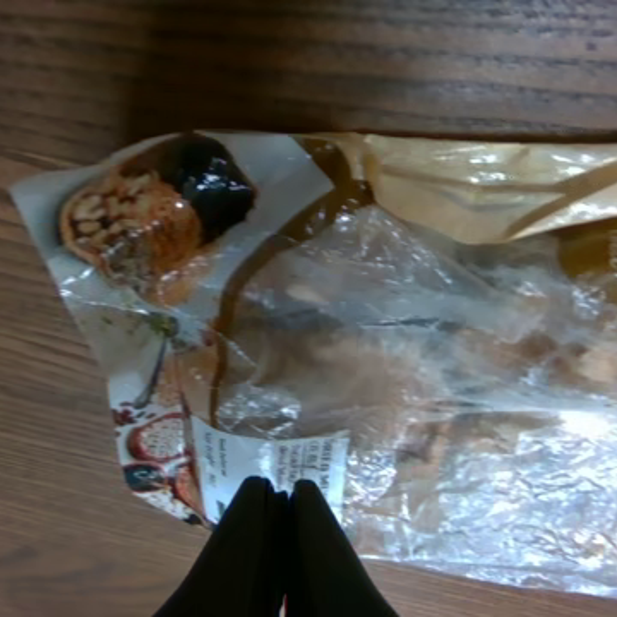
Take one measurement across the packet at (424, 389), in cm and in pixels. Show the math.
True size ≈ 10.2 cm
Endpoints: (416, 139), (431, 567)
Size in the image = √((431 - 416)² + (567 - 139)²) = 428 px
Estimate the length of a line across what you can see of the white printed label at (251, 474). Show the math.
True size ≈ 3.5 cm
Endpoints: (198, 469), (343, 483)
Size in the image = √((343 - 198)² + (483 - 469)²) = 146 px
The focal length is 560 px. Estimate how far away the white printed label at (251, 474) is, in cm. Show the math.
Distance from the camera = focal length × true size / size in the image = 560 × 3.5 / 146 = 13.4 cm
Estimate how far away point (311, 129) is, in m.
0.12
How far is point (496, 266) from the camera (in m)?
0.10
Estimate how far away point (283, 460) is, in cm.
12.6
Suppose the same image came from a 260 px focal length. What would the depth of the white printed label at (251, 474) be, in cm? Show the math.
Distance from the camera = focal length × true size / size in the image = 260 × 3.5 / 146 = 6.2 cm
